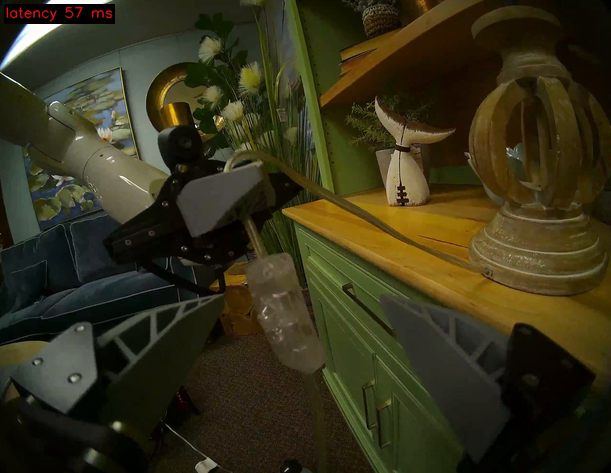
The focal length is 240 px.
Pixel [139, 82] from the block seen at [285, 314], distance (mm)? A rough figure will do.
~2558 mm

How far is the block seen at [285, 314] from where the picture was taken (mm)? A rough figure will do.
~111 mm

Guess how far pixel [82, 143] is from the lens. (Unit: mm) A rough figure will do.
~289 mm

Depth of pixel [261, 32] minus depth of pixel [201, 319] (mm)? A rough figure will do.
~745 mm

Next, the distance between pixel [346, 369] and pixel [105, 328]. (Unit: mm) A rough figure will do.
~1440 mm

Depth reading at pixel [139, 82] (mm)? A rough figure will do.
~1721 mm

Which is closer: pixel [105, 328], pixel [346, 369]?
Pixel [346, 369]

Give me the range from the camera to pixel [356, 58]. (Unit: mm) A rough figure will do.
~539 mm

